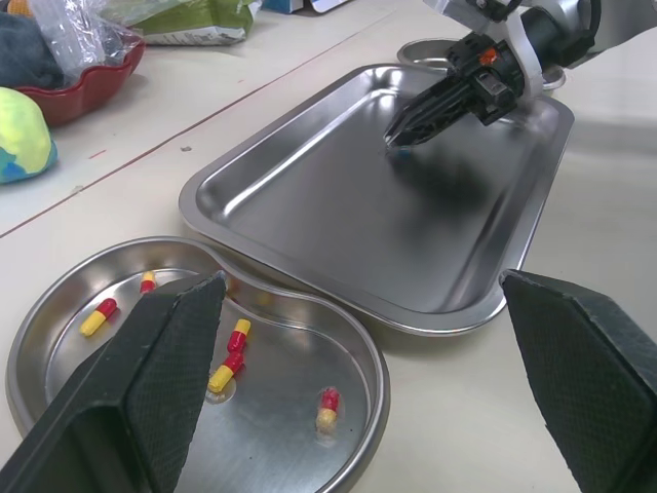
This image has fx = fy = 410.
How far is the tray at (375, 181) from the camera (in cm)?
28.7
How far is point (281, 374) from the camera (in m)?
0.191
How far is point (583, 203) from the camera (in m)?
0.284
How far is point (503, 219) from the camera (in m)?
0.269
